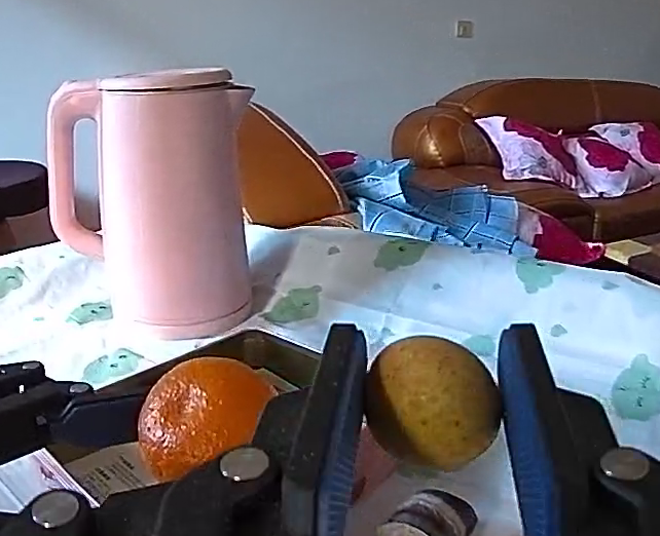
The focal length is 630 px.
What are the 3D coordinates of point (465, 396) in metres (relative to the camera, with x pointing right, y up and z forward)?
(0.024, -0.023, 0.110)

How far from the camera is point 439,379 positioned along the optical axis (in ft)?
0.364

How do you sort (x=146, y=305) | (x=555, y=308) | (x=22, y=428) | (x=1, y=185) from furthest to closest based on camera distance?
(x=1, y=185), (x=146, y=305), (x=555, y=308), (x=22, y=428)

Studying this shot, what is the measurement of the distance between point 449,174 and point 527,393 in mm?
2456

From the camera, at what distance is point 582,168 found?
260.5 centimetres

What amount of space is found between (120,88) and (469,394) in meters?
0.473

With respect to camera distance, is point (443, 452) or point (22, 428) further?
point (22, 428)

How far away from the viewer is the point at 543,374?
0.101m

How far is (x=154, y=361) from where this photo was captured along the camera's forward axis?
1.684 feet

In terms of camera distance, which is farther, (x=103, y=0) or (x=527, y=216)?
(x=103, y=0)

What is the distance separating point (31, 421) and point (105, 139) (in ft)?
1.279

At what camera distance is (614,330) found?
18.55 inches

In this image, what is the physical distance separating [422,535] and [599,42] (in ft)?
12.052

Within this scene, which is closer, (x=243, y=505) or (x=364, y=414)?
(x=243, y=505)

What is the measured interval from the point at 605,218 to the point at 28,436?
248.6 cm

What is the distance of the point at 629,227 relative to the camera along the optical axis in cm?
239.7

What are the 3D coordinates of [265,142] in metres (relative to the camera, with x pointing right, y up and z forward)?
(-0.168, 0.318, 1.594)

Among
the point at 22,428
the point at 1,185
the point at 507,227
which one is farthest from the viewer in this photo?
the point at 1,185

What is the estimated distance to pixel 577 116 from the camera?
9.825 ft

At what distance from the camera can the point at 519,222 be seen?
1.723 metres

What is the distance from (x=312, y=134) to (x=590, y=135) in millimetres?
1391

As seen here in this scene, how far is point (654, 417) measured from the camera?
1.329 feet

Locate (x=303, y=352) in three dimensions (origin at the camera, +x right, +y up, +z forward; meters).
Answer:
(-0.019, -0.061, 0.449)
